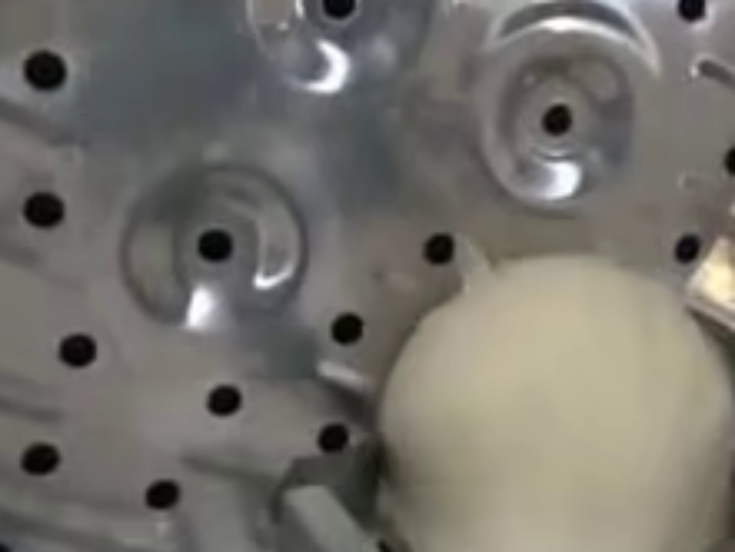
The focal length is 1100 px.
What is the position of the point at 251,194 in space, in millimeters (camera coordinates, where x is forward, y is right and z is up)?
(209, -21, 15)

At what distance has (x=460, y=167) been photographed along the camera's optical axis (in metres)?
0.217

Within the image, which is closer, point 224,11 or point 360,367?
point 224,11

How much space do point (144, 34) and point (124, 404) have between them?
7.0cm

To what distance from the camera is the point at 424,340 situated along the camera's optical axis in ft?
0.802

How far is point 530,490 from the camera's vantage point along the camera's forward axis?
230mm

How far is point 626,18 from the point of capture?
0.212 metres

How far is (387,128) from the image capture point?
8.29 inches

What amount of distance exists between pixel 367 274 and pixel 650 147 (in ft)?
0.210

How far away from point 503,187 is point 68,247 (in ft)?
0.273

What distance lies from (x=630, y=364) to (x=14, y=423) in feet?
0.399

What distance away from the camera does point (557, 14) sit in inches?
8.22

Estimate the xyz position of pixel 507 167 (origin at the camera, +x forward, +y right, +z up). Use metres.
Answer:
(0.219, 0.029, 0.022)

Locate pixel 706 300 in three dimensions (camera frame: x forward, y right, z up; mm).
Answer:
(236, 75, -6)

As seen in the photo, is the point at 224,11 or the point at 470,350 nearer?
the point at 224,11

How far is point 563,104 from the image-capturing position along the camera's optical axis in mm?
216

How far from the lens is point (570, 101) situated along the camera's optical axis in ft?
0.707

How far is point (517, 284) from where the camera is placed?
0.241 meters

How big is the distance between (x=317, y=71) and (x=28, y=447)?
3.47 inches

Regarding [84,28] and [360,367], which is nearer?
[84,28]

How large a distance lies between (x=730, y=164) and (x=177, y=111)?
0.376 ft
